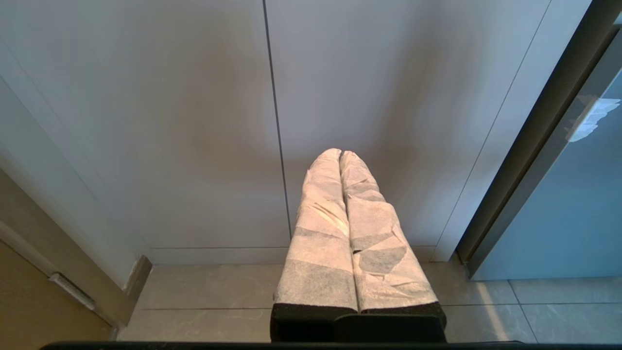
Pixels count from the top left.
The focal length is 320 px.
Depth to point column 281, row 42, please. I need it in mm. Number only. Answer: 543
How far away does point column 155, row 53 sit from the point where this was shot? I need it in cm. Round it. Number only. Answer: 55
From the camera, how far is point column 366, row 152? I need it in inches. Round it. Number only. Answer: 29
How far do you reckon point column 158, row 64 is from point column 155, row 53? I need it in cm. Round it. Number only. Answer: 2
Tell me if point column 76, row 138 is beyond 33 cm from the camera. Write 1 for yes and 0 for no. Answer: 1
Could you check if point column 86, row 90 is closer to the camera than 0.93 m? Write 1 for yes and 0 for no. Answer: 1
